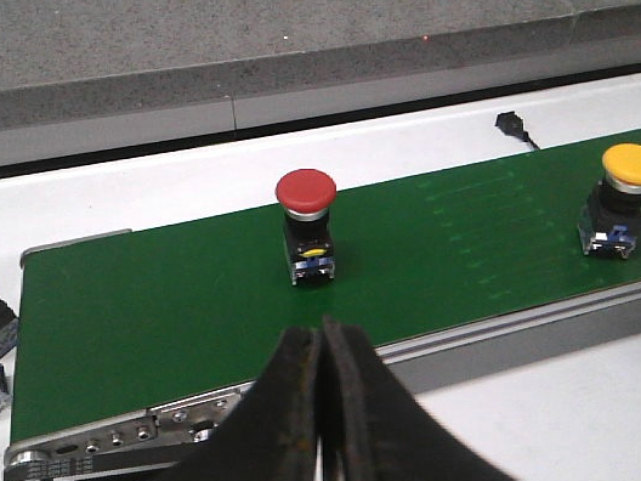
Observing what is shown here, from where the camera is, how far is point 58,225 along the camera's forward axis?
0.551m

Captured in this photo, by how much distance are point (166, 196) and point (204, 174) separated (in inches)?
1.81

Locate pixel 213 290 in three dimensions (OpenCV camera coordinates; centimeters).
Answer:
(-7.4, 3.5, 41.2)

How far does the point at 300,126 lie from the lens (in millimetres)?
656

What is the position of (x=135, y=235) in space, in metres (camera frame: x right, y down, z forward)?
(-0.138, -0.004, 0.447)

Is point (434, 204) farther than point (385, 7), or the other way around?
point (385, 7)

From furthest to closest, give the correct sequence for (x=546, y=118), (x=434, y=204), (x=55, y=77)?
(x=546, y=118)
(x=55, y=77)
(x=434, y=204)

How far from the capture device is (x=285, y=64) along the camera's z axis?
1.935 ft

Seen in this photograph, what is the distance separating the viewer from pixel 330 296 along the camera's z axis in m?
0.407

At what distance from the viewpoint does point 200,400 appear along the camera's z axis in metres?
0.356

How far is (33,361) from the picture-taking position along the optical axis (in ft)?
1.220

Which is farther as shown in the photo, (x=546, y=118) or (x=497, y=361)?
(x=546, y=118)

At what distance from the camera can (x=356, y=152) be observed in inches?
24.70

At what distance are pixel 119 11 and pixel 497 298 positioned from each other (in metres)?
0.499

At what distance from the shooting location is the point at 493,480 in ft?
0.212

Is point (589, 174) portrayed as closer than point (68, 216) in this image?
Yes

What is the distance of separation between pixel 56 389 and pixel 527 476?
30.2 centimetres

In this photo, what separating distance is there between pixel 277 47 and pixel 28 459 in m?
0.422

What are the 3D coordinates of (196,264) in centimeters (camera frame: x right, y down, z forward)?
(-8.9, 1.7, 42.8)

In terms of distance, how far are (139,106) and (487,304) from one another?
38.3 centimetres

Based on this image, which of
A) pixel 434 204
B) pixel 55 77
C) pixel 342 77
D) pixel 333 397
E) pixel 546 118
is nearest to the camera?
pixel 333 397

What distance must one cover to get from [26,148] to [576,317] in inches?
20.30

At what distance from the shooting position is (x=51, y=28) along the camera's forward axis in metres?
0.616
